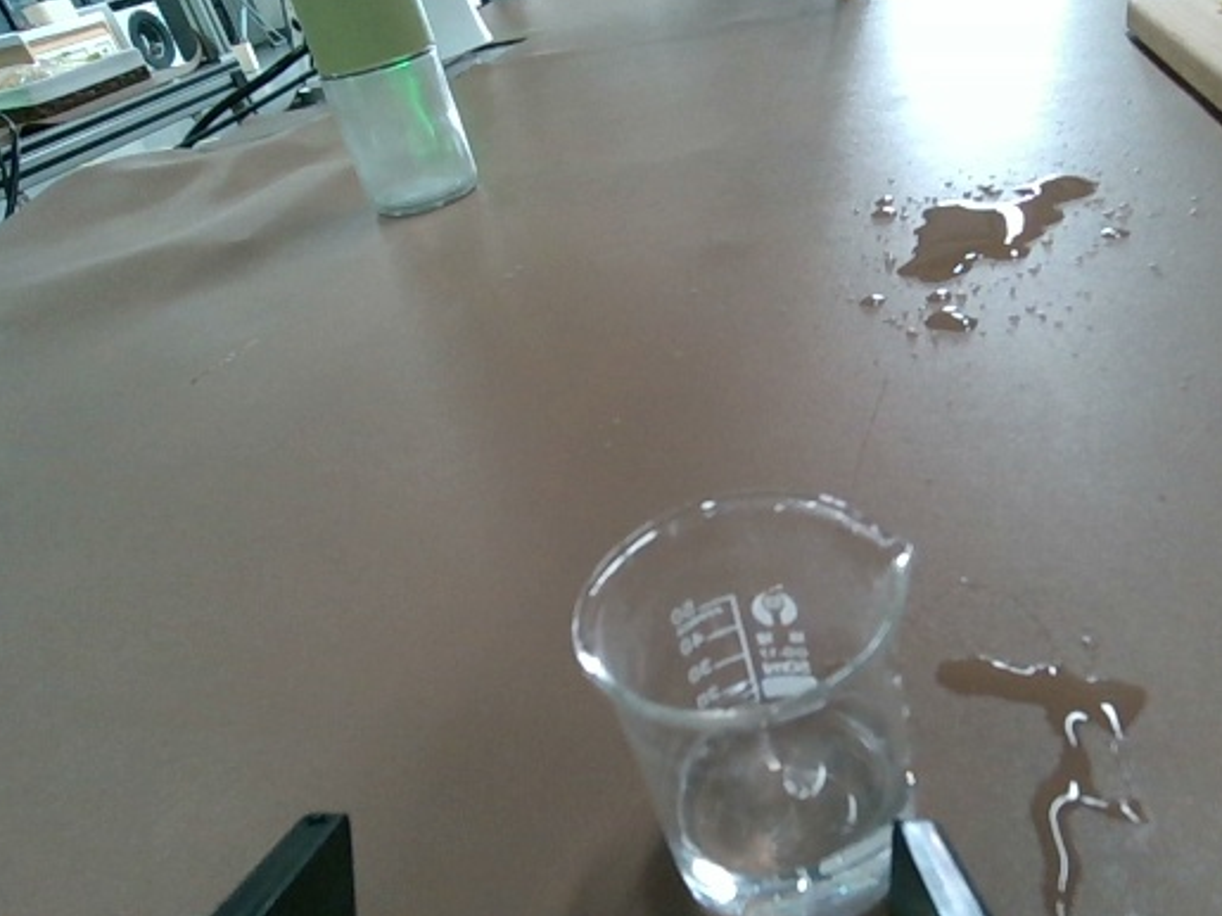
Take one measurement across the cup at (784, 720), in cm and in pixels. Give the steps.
Actual span ≈ 5.5 cm
Opposite edges: (620, 720), (905, 720)
Span in pixels = 905 - 620 = 285 px
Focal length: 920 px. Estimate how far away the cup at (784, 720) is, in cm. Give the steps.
Distance from the camera = focal length × actual span / span in pixels = 920 × 5.5 / 285 = 17.8 cm
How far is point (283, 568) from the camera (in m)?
0.273
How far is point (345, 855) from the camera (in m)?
0.147
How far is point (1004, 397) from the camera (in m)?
0.270
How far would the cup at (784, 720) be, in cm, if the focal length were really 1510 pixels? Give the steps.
Distance from the camera = focal length × actual span / span in pixels = 1510 × 5.5 / 285 = 29.1 cm
